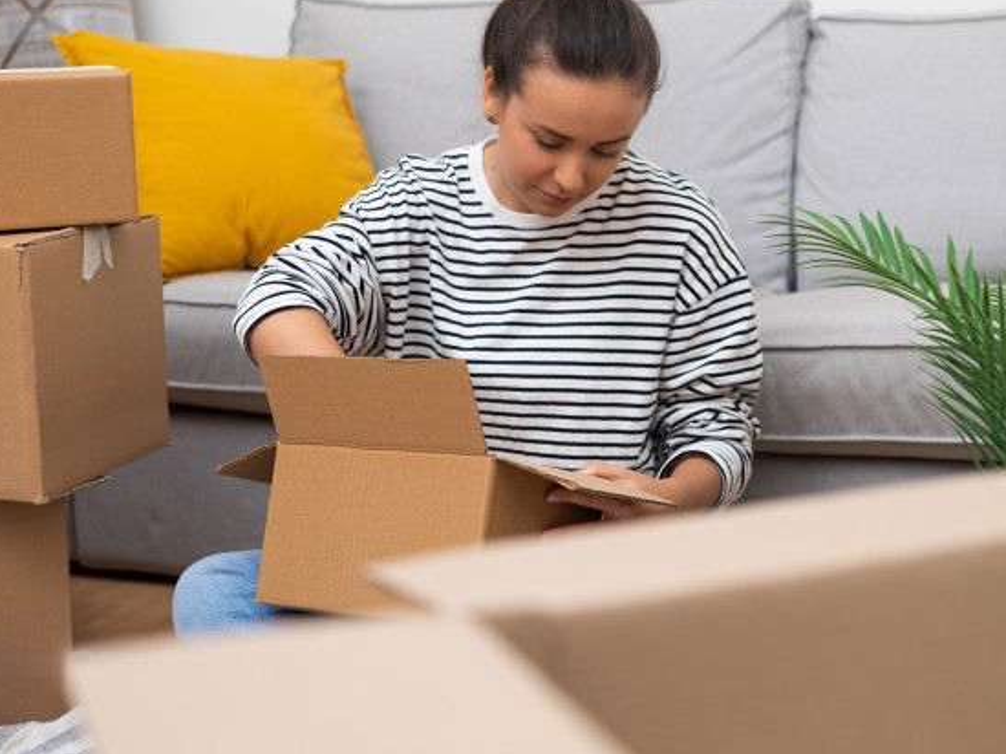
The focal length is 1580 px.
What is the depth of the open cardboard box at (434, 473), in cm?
116.0
